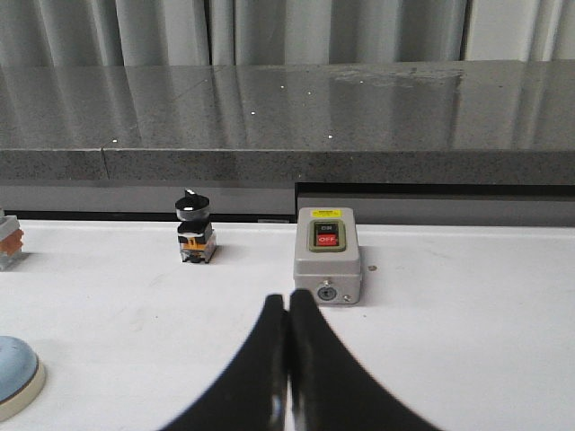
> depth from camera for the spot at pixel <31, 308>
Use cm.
About 40.7 centimeters.
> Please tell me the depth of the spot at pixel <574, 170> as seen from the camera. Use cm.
About 46.3 centimeters.
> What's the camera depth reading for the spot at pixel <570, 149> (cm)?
About 45.9 centimeters.
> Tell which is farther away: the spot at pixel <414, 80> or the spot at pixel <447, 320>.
The spot at pixel <414, 80>.
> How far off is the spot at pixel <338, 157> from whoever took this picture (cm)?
About 48.5 centimeters.
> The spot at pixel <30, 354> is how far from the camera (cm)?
About 32.5 centimeters.
